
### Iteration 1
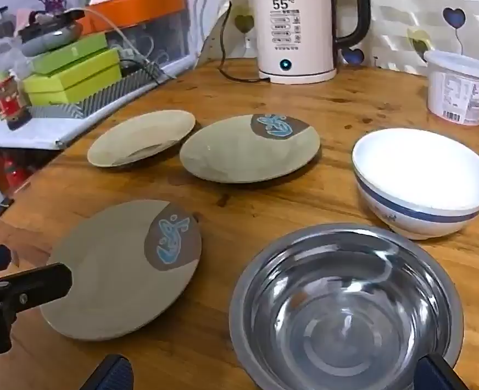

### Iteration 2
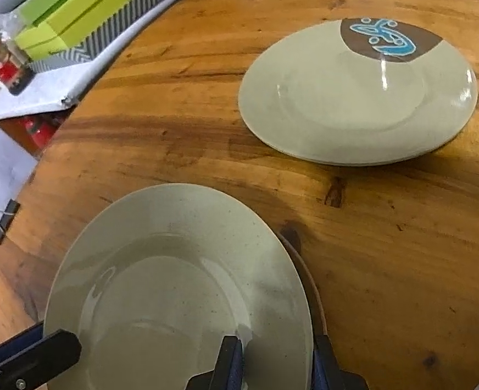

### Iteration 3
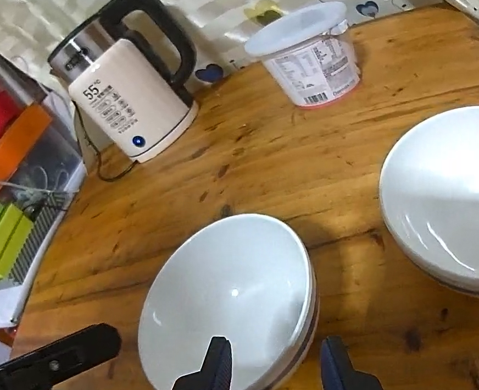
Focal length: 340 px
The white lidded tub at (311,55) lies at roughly 12.1 inches from the camera.
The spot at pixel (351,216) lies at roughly 9.3 inches from the camera.
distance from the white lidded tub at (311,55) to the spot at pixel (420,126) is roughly 6.7 inches
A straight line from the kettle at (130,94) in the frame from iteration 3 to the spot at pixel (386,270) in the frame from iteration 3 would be 16.5 inches long.
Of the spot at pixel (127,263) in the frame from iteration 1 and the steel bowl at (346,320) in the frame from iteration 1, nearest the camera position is the steel bowl at (346,320) in the frame from iteration 1.
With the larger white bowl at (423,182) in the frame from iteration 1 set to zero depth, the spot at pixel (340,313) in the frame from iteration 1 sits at -2.3 inches.
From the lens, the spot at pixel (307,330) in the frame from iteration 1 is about 7.6 inches away.
